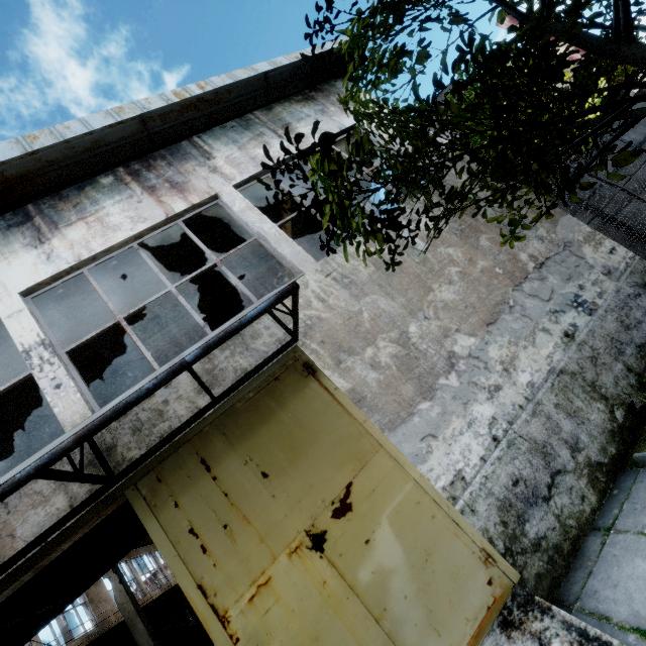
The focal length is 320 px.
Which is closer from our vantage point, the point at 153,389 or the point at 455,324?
the point at 153,389

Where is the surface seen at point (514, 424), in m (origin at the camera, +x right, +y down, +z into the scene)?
(2.76, 1.46, 4.66)

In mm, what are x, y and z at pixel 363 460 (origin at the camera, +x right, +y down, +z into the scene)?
(540, 1821, 4270)

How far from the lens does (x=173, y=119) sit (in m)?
6.95

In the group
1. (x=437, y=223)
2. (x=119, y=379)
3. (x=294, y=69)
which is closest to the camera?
(x=437, y=223)

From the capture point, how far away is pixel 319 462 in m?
4.22

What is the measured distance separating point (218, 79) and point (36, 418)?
1109 centimetres

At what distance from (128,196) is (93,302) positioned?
3.90 meters

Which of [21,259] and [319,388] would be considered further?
[21,259]

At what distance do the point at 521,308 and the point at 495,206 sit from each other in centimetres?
257

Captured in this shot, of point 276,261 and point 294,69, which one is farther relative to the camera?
point 276,261

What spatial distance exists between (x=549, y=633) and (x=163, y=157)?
9.44 meters

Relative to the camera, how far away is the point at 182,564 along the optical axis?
3.62 meters

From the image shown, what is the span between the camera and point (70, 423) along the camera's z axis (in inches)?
168

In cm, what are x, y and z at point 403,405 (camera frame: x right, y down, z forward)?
(117, 119, 469)

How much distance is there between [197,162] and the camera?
6969mm

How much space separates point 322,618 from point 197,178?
7.46m

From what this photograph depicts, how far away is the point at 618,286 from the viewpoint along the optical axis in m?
6.06

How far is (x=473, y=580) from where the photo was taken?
3.72 meters

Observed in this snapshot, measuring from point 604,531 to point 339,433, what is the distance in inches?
132

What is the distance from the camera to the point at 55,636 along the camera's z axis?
13.5m

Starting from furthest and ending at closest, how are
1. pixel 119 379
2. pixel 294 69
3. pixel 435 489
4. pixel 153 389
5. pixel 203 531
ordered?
pixel 119 379 → pixel 294 69 → pixel 435 489 → pixel 203 531 → pixel 153 389

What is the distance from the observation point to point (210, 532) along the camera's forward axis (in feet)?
12.4
